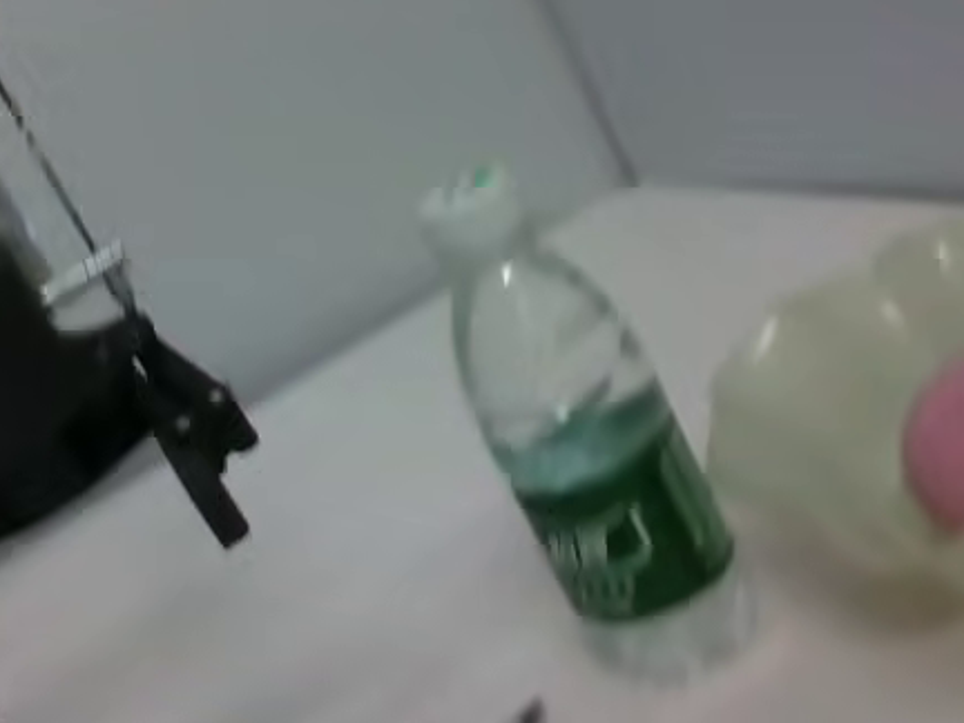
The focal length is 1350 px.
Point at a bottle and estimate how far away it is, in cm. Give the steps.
Pixel: (581, 434)
Edges: (458, 182), (702, 671)
Apparent size = √((702 − 458)² + (671 − 182)²) = 546 px
True size ≈ 17.9 cm
Distance = focal length × true size / apparent size = 1350 × 17.9 / 546 = 44.3 cm
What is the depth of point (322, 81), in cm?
91.7
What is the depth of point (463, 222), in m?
0.416
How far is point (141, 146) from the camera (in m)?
0.892
